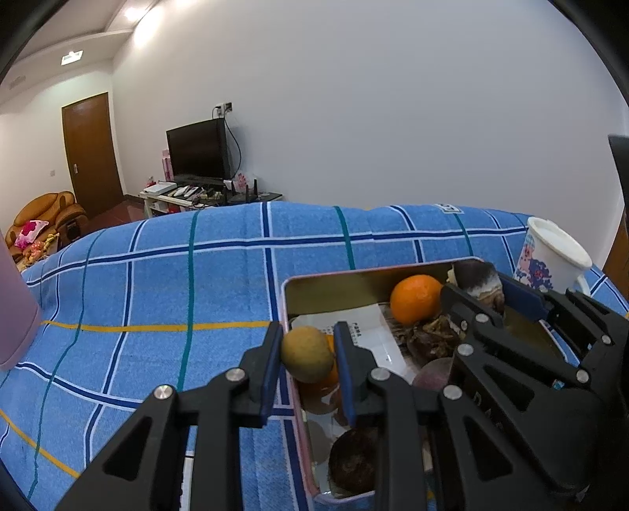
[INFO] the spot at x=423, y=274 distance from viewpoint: 20 centimeters
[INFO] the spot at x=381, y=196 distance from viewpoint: 118 centimeters
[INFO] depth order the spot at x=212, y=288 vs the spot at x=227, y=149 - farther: the spot at x=227, y=149
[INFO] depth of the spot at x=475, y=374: 6 centimeters
